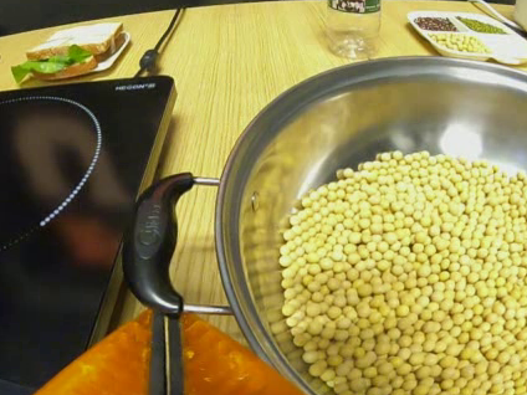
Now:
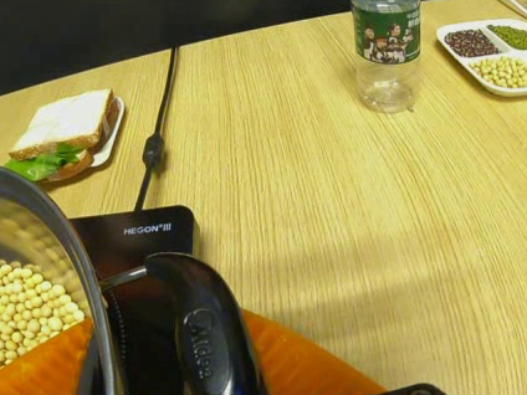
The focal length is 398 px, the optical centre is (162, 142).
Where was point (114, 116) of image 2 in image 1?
[121, 41]
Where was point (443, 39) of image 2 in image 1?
[411, 20]
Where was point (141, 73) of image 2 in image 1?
[147, 23]
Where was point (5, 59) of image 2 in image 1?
[30, 4]
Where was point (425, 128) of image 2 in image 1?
hidden
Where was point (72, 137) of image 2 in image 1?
[84, 43]
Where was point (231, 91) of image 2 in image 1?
[222, 37]
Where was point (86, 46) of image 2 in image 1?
[104, 2]
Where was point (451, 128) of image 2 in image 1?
hidden
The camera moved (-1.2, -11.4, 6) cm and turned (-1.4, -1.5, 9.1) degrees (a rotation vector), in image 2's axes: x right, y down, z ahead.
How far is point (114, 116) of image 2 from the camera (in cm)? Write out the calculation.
Same point in image 1: (121, 41)
Lens distortion: too large to triangulate
Depth: about 42.6 cm
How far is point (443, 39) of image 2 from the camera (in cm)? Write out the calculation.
Same point in image 1: (411, 20)
Lens distortion: too large to triangulate
Depth: about 35.8 cm
